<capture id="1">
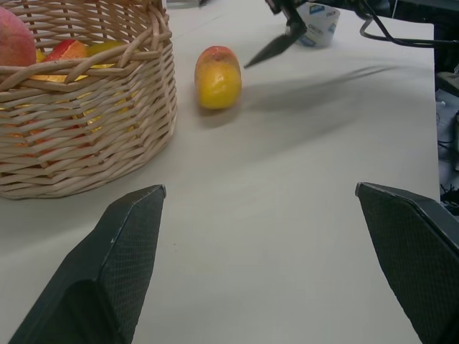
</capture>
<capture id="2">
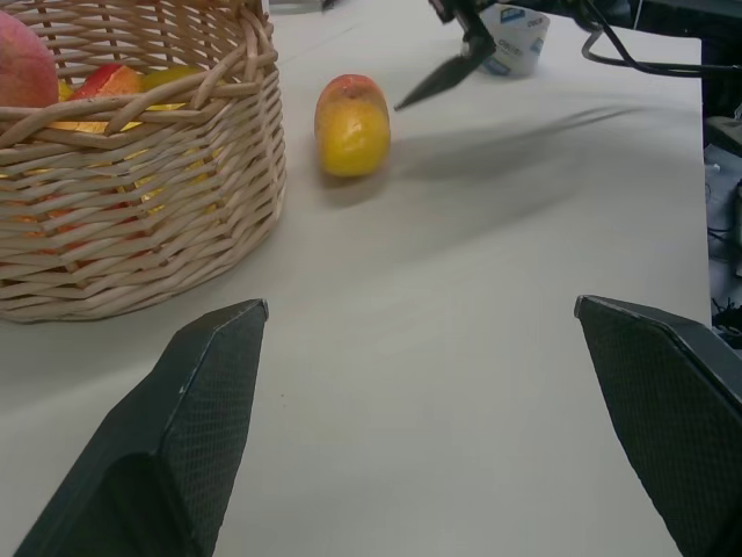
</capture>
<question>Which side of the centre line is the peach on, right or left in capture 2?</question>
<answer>Left.</answer>
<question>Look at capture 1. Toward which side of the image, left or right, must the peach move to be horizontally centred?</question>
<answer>Right.</answer>
